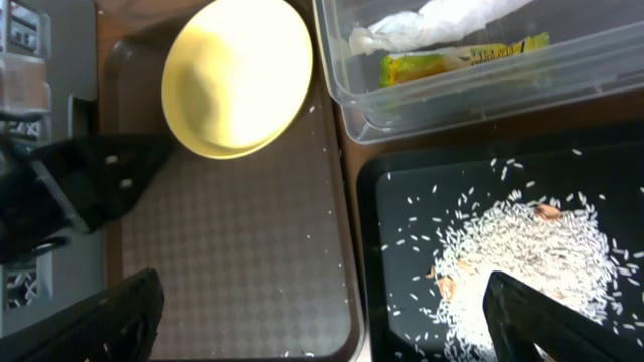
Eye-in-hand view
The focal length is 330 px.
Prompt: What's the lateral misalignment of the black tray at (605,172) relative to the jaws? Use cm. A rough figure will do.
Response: 22 centimeters to the right.

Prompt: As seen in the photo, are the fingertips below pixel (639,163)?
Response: Yes.

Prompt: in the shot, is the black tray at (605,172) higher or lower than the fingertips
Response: In the shot, the black tray at (605,172) appears higher than the fingertips.

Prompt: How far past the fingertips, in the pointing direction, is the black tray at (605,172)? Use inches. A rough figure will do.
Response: Still 6 inches.

